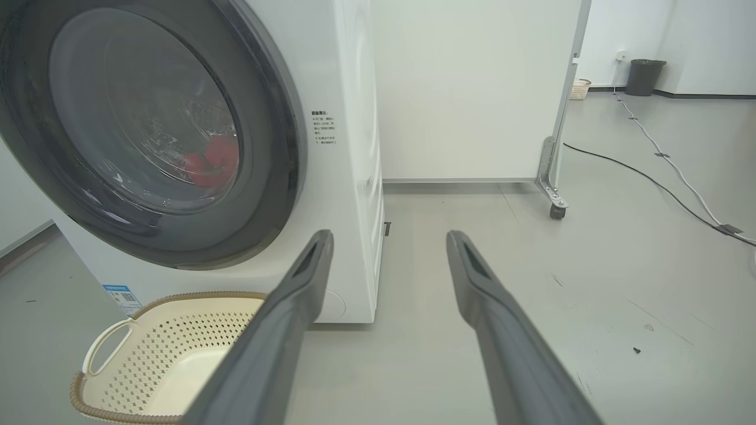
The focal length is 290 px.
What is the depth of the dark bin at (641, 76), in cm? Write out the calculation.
Actual size ~ 22.0 cm
Opposite edges: (629, 74), (657, 80)
Size in pixels = sqrt((657 - 629)**2 + (80 - 74)**2) = 29 px
Depth = focal length * actual size / size in pixels = 290 * 22.0 / 29 = 220.0 cm
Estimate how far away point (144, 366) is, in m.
0.519
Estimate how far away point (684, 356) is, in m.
0.535
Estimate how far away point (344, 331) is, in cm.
65.2
